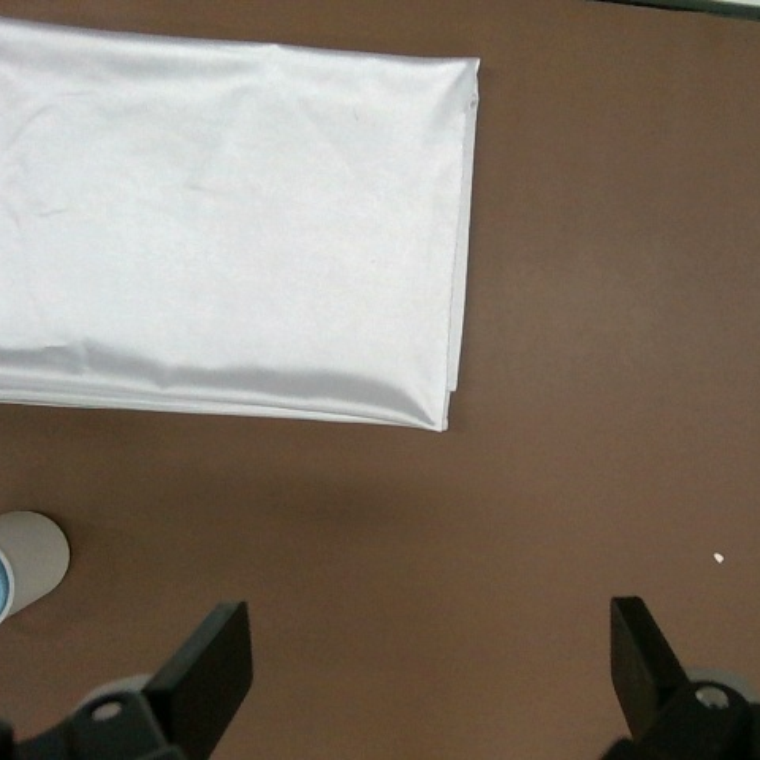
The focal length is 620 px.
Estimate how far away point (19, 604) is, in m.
0.521
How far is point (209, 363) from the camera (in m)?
0.582
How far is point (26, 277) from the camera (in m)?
0.578
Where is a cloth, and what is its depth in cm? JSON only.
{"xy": [220, 228], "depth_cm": 58.1}
